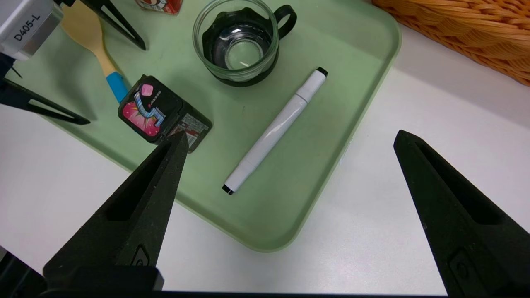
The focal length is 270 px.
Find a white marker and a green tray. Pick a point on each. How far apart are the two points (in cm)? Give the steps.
White marker: at (300, 99), depth ≈ 26.0 cm
Green tray: at (343, 38), depth ≈ 28.1 cm
Offset across the image ≈ 8.3 cm
Depth offset = 28.1 - 26.0 = 2.1 cm
Distance = √(offset across the image² + depth offset²) = √(8.3² + 2.1²) = 8.6 cm
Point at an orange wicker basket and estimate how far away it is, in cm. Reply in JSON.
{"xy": [481, 27], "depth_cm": 18.8}
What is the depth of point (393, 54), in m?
0.267
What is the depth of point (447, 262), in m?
0.076
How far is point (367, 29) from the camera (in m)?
0.279
